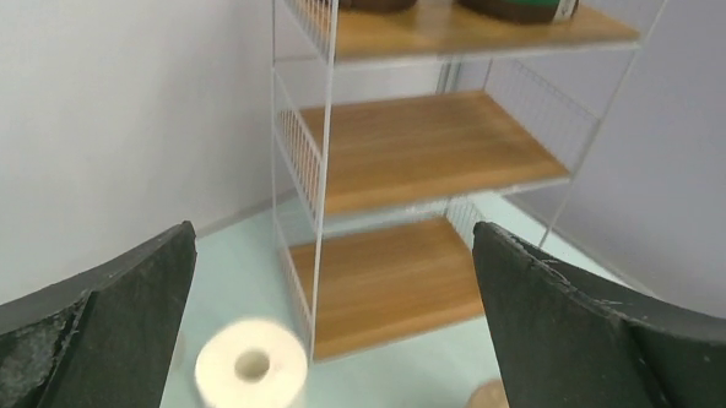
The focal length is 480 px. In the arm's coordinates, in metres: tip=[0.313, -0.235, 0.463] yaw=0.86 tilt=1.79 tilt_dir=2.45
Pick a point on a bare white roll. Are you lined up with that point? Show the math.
Bare white roll: pixel (250, 369)
Spot straight below the gripper: below the picture
Error right in the picture ~ -0.066 m
Error up in the picture ~ 0.162 m
Picture right, in the arm's axes = (cos(yaw), sin(yaw)) = (cos(0.86), sin(0.86)) = (0.652, 0.758)
Picture up, in the arm's axes = (-sin(yaw), cos(yaw)) = (-0.758, 0.652)
Move = error right * picture right + error up * picture up = -0.066 * (0.652, 0.758) + 0.162 * (-0.758, 0.652) = (-0.166, 0.056) m
Goal = tip + move = (0.313, -0.235) + (-0.166, 0.056) = (0.147, -0.179) m
Distance to move = sqrt((-0.166)**2 + 0.056**2) = 0.175 m
Lined up (within 0.02 m)? 0.175 >= 0.02, so no
